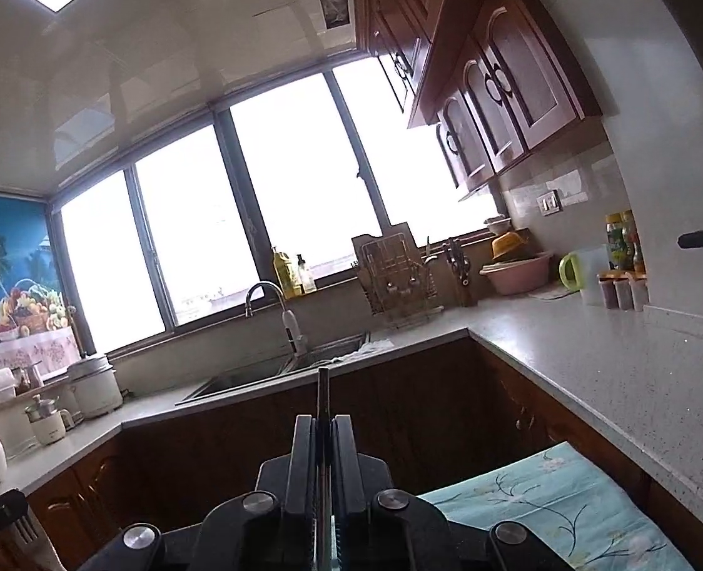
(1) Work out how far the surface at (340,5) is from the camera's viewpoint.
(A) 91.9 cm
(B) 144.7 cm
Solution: B
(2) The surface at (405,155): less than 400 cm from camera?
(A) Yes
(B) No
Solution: A
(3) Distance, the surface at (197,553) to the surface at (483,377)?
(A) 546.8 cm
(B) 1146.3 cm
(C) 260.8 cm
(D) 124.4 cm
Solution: D
